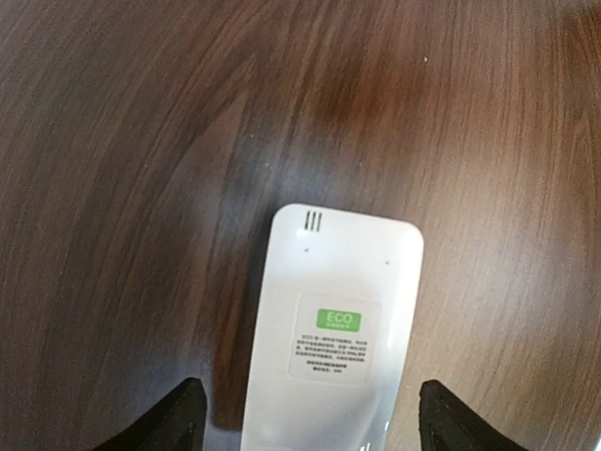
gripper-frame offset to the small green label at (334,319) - 0.8 cm to the right, 1.8 cm up, 2.0 cm forward
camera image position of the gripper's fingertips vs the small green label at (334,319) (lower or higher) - lower
